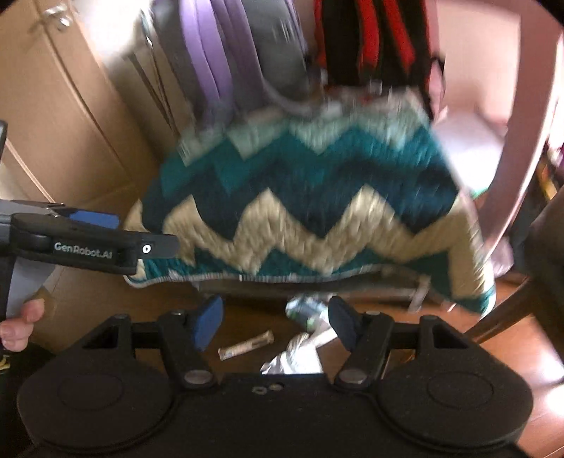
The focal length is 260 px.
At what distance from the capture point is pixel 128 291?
88.2cm

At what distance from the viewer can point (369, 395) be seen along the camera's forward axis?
0.050m

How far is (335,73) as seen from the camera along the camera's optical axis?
19.70 inches

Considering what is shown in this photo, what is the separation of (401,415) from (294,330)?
63.1 centimetres

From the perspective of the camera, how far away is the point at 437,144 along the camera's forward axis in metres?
0.386

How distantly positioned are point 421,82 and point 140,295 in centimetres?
108.1

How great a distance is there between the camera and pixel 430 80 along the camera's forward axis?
45.7 centimetres

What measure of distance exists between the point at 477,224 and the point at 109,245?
0.439m

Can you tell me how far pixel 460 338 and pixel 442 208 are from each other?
0.310 m

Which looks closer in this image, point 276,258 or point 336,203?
point 336,203

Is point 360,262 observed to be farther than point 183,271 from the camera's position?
No

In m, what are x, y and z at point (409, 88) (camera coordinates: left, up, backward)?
(-0.312, 0.359, -0.488)

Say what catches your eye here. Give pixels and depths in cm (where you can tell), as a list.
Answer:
- beige cupboard (63, 123)
- crumpled silver-white wrapper (296, 356): 59.0 cm
- dark chair (543, 240)
- small rolled wrapper (245, 345): 63.2 cm
- crushed shiny can (305, 310): 63.0 cm

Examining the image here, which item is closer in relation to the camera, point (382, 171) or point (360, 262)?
point (382, 171)

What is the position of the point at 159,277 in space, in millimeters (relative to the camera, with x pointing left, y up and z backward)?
(279, -88, -579)

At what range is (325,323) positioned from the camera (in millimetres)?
612

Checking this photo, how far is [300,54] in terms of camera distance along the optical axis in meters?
0.466

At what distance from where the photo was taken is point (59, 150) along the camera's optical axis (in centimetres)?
73.3
